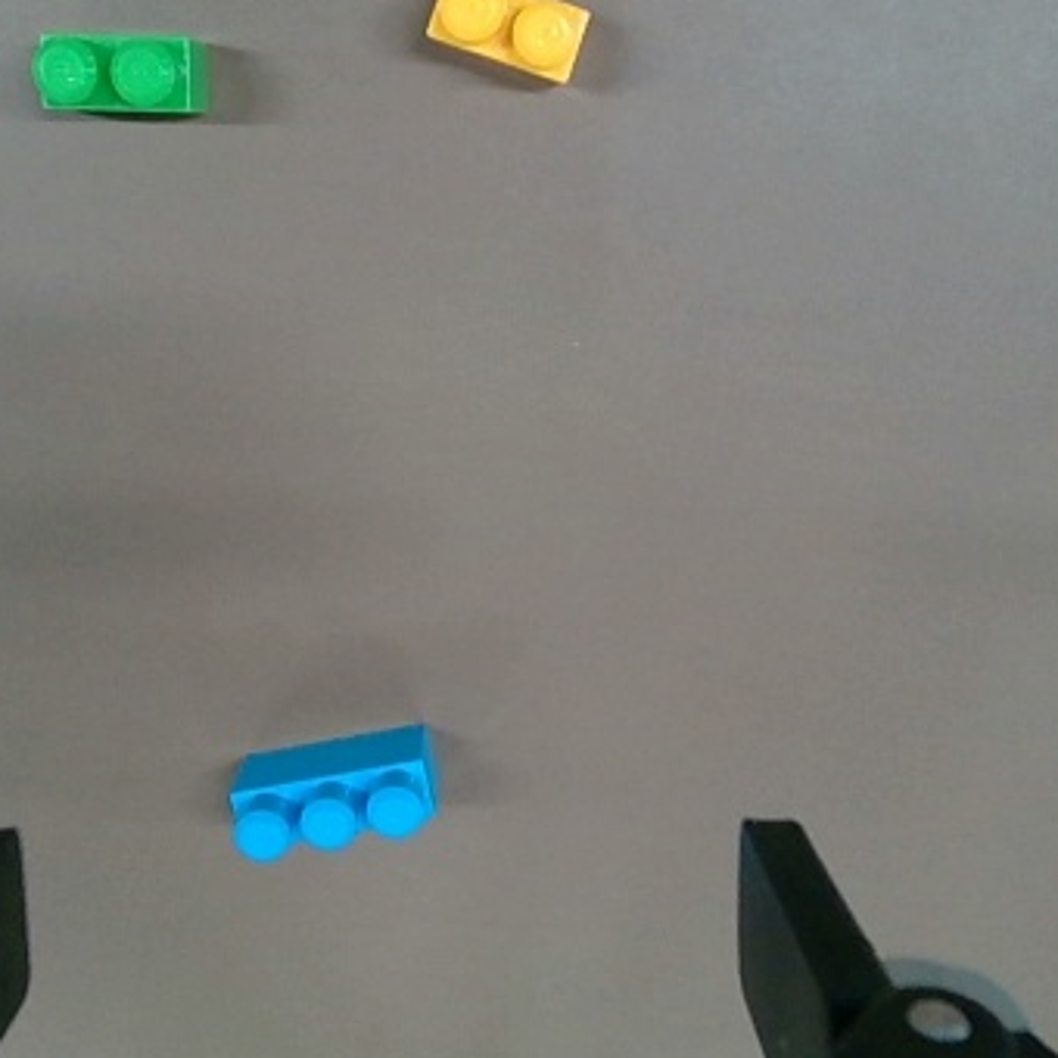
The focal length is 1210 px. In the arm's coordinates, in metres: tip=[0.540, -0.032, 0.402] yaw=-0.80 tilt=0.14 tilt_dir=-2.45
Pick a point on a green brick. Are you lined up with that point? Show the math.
Green brick: at (85, 73)
Spot straight below the gripper: (451, 328)
Offset right in the image ≈ -0.145 m
Offset up in the image ≈ 0.116 m
Image right, in the arm's axes = (cos(yaw), sin(yaw)) = (cos(-0.80), sin(-0.80)) = (0.697, -0.717)
Image up, in the arm's axes = (-sin(yaw), cos(yaw)) = (0.717, 0.697)
Move = offset right * image right + offset up * image up = -0.145 * (0.697, -0.717) + 0.116 * (0.717, 0.697) = (-0.018, 0.185) m
Goal = tip + move = (0.540, -0.032) + (-0.018, 0.185) = (0.522, 0.153) m
Distance to move = sqrt((-0.018)^2 + 0.185^2) = 0.186 m
Lined up (within 0.02 m)? 0.186 >= 0.02, so no
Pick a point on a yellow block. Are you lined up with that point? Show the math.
Yellow block: at (499, 20)
Spot straight below the gripper: (451, 328)
Offset right in the image ≈ 0.023 m
Offset up in the image ≈ 0.134 m
Image right, in the arm's axes = (cos(yaw), sin(yaw)) = (cos(-0.80), sin(-0.80)) = (0.697, -0.717)
Image up, in the arm's axes = (-sin(yaw), cos(yaw)) = (0.717, 0.697)
Move = offset right * image right + offset up * image up = 0.023 * (0.697, -0.717) + 0.134 * (0.717, 0.697) = (0.112, 0.077) m
Goal = tip + move = (0.540, -0.032) + (0.112, 0.077) = (0.652, 0.045) m
Distance to move = sqrt(0.112^2 + 0.077^2) = 0.136 m
Lined up (within 0.02 m)? 0.136 >= 0.02, so no
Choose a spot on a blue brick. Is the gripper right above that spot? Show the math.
Blue brick: at (318, 795)
Spot straight below the gripper: (451, 328)
Offset right in the image ≈ -0.065 m
Offset up in the image ≈ -0.214 m
Image right, in the arm's axes = (cos(yaw), sin(yaw)) = (cos(-0.80), sin(-0.80)) = (0.697, -0.717)
Image up, in the arm's axes = (-sin(yaw), cos(yaw)) = (0.717, 0.697)
Move = offset right * image right + offset up * image up = -0.065 * (0.697, -0.717) + (-0.214) * (0.717, 0.697) = (-0.199, -0.103) m
Goal = tip + move = (0.540, -0.032) + (-0.199, -0.103) = (0.341, -0.135) m
Distance to move = sqrt((-0.199)^2 + (-0.103)^2) = 0.224 m
Lined up (within 0.02 m)? 0.224 >= 0.02, so no
